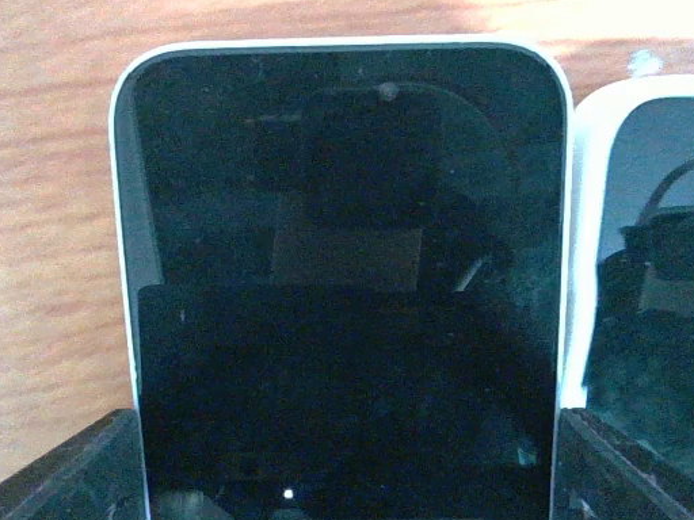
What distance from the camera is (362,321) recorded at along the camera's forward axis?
0.279 feet

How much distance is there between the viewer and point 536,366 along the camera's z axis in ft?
0.28

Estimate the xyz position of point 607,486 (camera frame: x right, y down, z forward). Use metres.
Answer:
(0.036, 0.032, 0.074)

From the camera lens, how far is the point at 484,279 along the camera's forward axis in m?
0.08

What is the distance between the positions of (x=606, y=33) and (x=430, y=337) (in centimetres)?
6.8

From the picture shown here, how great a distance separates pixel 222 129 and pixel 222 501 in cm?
6.2

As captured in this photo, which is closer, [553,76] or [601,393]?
[553,76]

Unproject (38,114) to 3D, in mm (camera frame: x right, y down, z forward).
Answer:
(-50, -24, 84)

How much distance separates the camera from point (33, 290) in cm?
8.9

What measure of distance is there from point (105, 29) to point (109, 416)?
0.06 m

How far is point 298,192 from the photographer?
80mm

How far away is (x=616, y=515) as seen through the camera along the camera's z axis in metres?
0.07

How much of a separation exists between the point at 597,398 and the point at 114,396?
0.290 ft

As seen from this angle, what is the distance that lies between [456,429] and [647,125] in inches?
2.41

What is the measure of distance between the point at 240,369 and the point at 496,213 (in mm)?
48

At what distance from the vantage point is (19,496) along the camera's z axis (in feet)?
0.21

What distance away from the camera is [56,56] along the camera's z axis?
0.271ft

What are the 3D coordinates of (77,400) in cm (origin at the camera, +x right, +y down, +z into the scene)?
(-4.8, 2.5, 9.5)

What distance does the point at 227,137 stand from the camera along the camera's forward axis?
7.8 cm
